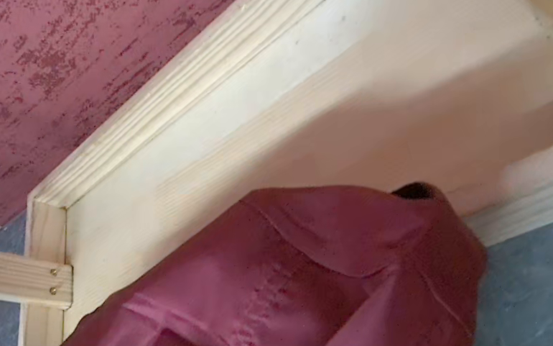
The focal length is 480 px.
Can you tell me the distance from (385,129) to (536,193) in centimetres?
12.2

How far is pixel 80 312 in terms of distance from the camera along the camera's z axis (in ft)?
1.695

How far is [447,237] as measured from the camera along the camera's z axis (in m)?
0.191

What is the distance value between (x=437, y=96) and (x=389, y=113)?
0.032m

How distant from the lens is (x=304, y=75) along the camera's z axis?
1.333 feet

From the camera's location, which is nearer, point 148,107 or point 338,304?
point 338,304

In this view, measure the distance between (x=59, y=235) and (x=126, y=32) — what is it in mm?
258

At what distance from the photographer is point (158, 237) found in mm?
467

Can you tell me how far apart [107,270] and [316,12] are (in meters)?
0.322

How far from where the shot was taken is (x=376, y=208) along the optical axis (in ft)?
0.687

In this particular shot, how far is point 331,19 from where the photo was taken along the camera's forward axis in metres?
0.405

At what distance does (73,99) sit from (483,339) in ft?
1.541

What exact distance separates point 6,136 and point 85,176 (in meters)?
0.132

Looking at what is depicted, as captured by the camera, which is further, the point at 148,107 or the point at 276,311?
the point at 148,107

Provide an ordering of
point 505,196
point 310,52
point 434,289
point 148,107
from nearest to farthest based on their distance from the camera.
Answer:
1. point 434,289
2. point 505,196
3. point 310,52
4. point 148,107

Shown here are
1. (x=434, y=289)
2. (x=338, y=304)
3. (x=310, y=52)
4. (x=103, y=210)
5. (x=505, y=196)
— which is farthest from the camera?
(x=103, y=210)

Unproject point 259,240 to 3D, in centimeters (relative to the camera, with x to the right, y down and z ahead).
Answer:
(-0.9, 3.1, 23.4)

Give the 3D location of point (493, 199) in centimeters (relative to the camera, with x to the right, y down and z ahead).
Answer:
(9.9, 1.3, 24.1)

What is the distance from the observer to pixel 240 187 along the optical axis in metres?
0.415

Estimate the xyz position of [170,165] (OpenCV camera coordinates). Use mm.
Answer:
(-110, -6, 485)

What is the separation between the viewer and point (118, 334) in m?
0.232

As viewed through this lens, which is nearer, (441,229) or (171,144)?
(441,229)

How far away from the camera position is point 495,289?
0.909ft
